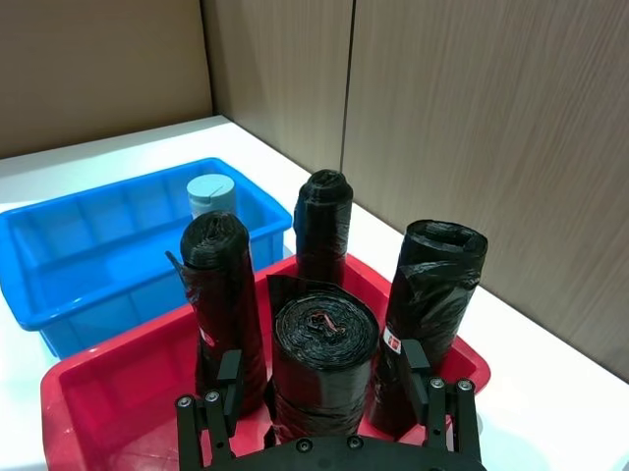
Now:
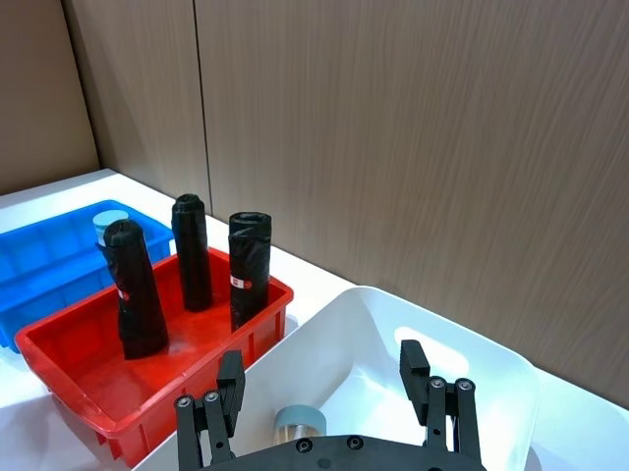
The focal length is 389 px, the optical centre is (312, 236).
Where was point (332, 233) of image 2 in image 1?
[538, 253]
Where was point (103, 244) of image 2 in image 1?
[180, 255]
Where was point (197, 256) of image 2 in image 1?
[327, 271]
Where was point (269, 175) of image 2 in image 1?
[442, 146]
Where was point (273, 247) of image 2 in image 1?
hidden
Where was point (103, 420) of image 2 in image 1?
out of view
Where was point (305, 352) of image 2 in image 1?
out of view
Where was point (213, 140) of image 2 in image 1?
[359, 86]
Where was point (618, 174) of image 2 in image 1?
out of view
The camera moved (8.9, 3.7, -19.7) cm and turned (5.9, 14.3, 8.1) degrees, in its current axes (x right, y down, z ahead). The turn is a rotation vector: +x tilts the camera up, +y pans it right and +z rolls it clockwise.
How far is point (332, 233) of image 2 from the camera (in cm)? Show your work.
Same point in image 1: (538, 253)
Lens distortion: small
Without the rotation = (538, 253) rotated by (-5.9, -14.3, -8.1) degrees = (426, 267)
Disparity in x = 426 - 332 = 94 px
Pixels from centre = 426 - 312 = 114 px
Depth = (focal length * move right - pixels from centre * move ahead) / disparity = (389 * 8.9 - 114 * (-19.7)) / 94 = (3462.1 - (-2245.8)) / 94 = 5707.9 / 94 = 60.7 cm
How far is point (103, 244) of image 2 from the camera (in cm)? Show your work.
Same point in image 1: (180, 255)
Lens distortion: small
Without the rotation = (180, 255) rotated by (-5.9, -14.3, -8.1) degrees = (64, 329)
Disparity in y = 329 - 244 = 85 px
Pixels from centre = 329 - 236 = 93 px
Depth = (focal length * move down - pixels from centre * move ahead) / disparity = (389 * 3.7 - 93 * (-19.7)) / 85 = (1439.3 - (-1832.1)) / 85 = 3271.4 / 85 = 38.5 cm
